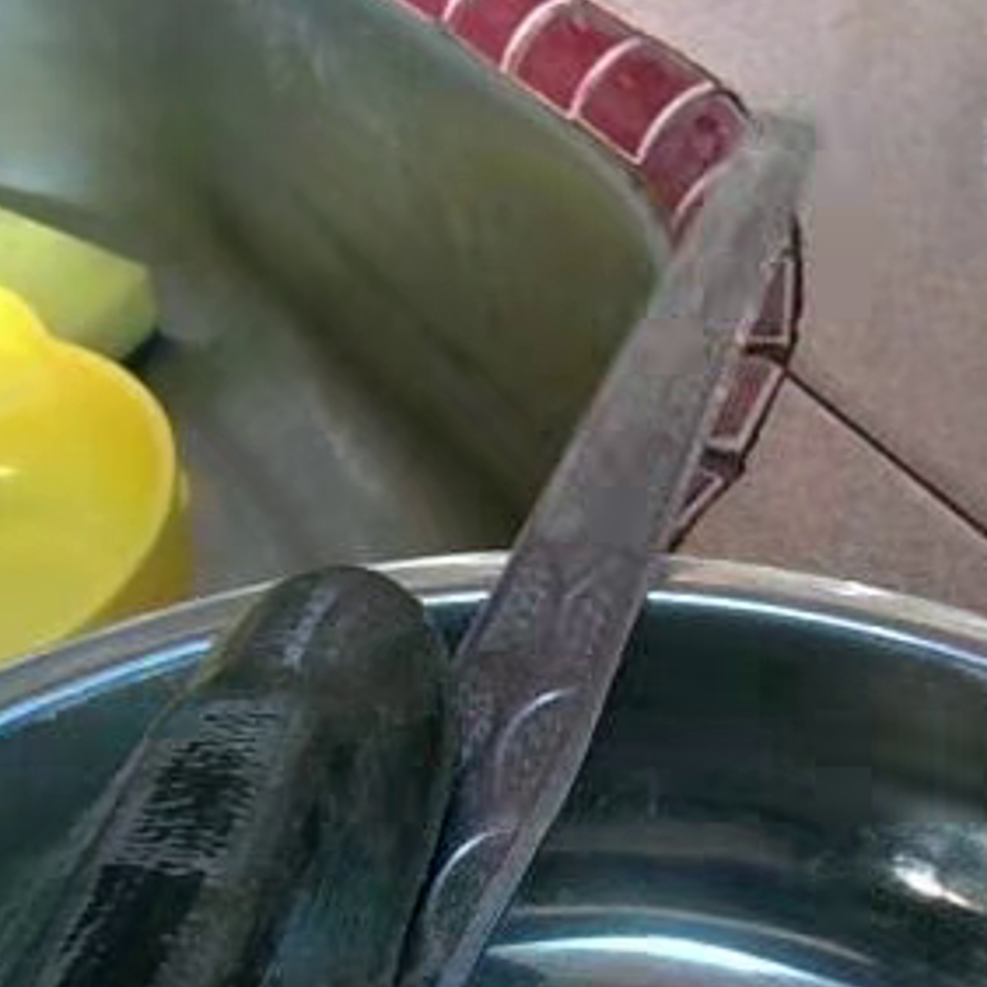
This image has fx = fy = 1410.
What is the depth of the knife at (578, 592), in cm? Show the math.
Actual size ≈ 1.1 cm
Edge pixels: (507, 564), (633, 615)
Apparent size = √((633 - 507)² + (615 - 564)²) = 136 px
Distance from the camera = focal length × actual size / apparent size = 1410 × 1.1 / 136 = 11.4 cm
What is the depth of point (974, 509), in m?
0.162
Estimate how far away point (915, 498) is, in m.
0.163
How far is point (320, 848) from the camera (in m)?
0.072
